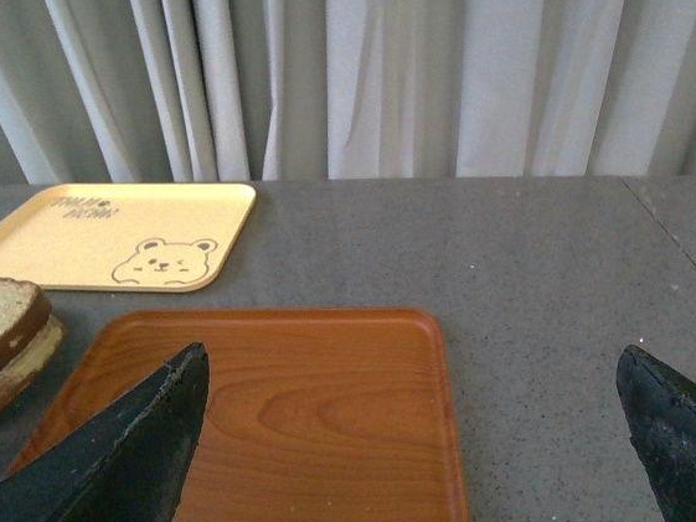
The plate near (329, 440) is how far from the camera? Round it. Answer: 0.36 m
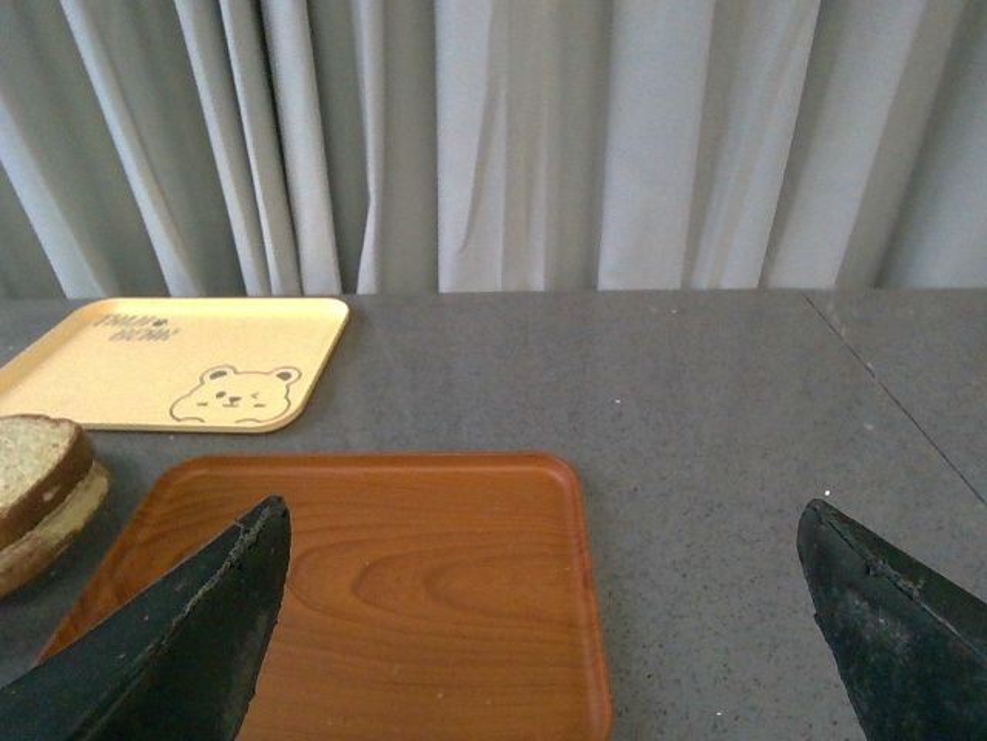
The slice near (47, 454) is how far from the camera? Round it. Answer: 0.37 m
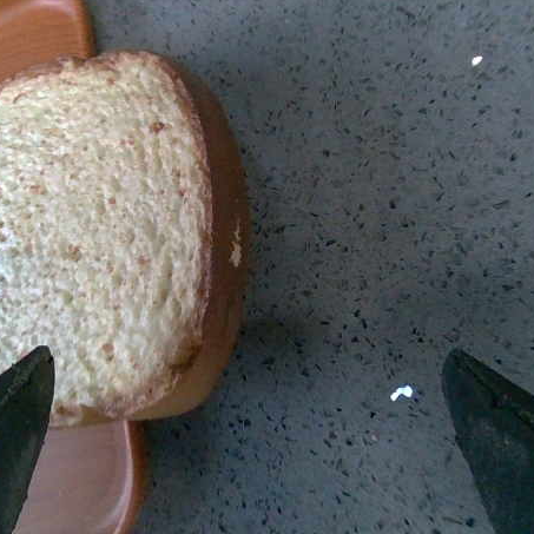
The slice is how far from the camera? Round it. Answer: 0.13 m
